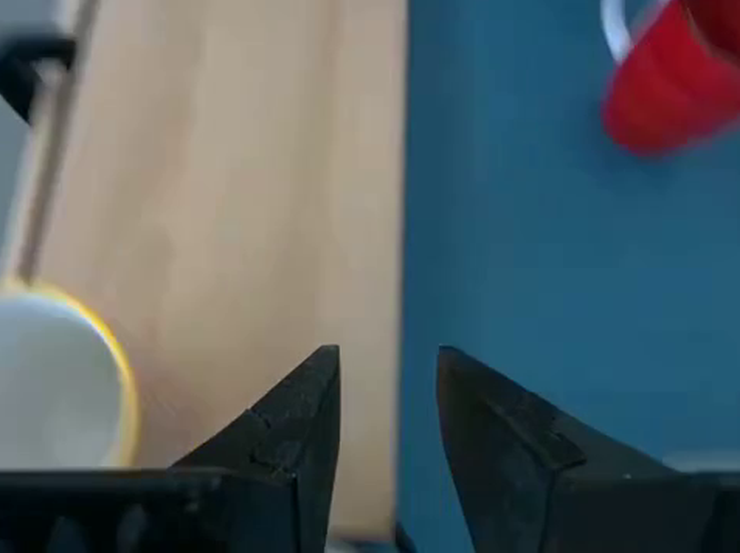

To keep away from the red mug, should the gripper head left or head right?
left
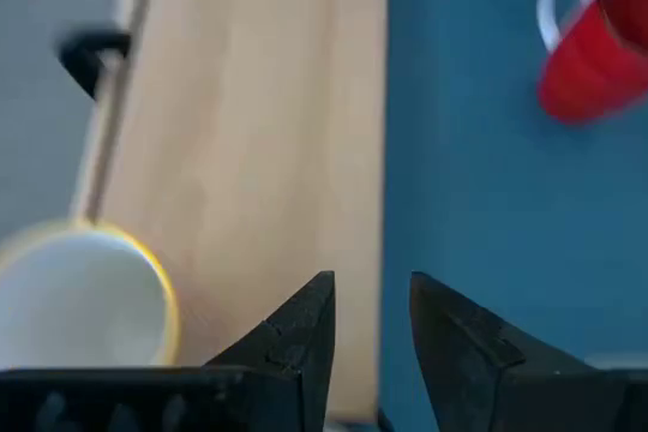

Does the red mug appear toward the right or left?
right
